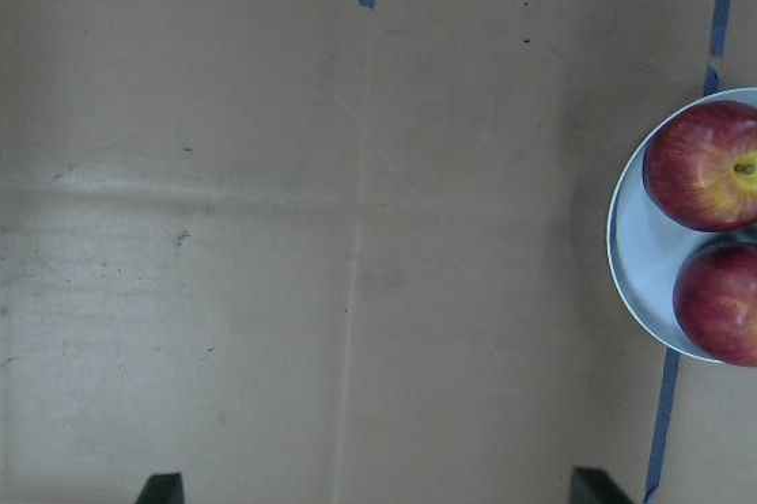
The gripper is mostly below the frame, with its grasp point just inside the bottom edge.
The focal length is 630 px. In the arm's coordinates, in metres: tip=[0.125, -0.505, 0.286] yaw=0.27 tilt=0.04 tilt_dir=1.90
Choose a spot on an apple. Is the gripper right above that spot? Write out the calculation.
Apple: at (701, 155)
Where the gripper would land: (348, 314)
Error right in the picture ≈ 0.204 m
Error up in the picture ≈ 0.099 m
Picture right, in the arm's axes = (cos(yaw), sin(yaw)) = (cos(0.27), sin(0.27)) = (0.964, 0.267)
Picture up, in the arm's axes = (-sin(yaw), cos(yaw)) = (-0.267, 0.964)
Move = error right * picture right + error up * picture up = 0.204 * (0.964, 0.267) + 0.099 * (-0.267, 0.964) = (0.170, 0.150) m
New position = tip + move = (0.125, -0.505) + (0.170, 0.150) = (0.295, -0.355) m
Length of the move = sqrt(0.170^2 + 0.150^2) = 0.227 m
Lined up (within 0.02 m)? 0.227 >= 0.02, so no
